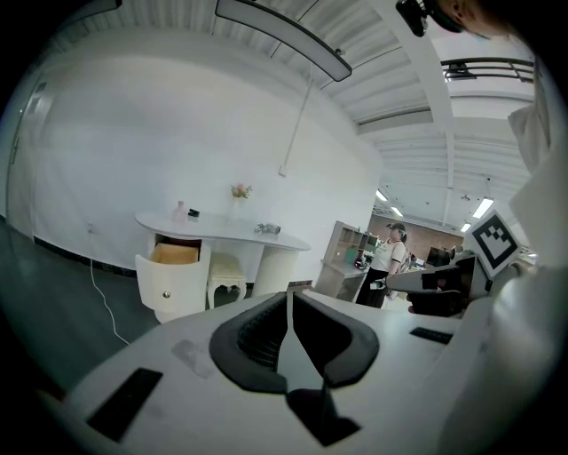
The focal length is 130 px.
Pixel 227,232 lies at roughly 737 mm from the camera.
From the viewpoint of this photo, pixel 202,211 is 1027 mm away.
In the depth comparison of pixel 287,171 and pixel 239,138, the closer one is pixel 239,138.
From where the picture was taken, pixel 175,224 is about 564 mm away.
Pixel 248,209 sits 1218 mm from the camera.
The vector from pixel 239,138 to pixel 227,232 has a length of 859 mm.
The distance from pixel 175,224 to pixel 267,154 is 984 mm.
